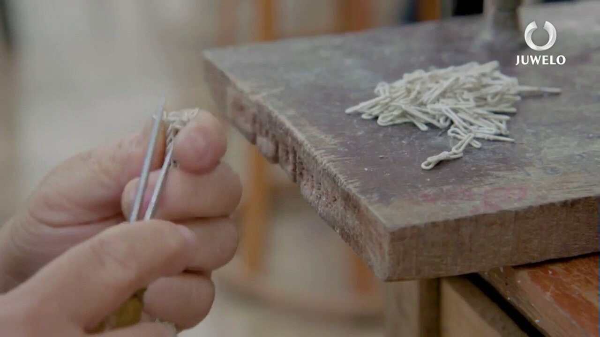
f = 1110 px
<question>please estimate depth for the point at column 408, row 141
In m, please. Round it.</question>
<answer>About 0.45 m.</answer>
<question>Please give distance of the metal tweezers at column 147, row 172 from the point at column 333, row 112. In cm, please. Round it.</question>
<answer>About 10 cm.</answer>
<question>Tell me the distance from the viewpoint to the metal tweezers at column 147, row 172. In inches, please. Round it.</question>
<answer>About 17 in.</answer>
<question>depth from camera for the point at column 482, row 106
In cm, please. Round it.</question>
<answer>About 48 cm.</answer>
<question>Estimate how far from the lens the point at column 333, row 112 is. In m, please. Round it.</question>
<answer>About 0.49 m.</answer>
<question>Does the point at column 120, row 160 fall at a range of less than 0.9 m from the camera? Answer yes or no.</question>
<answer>Yes.</answer>
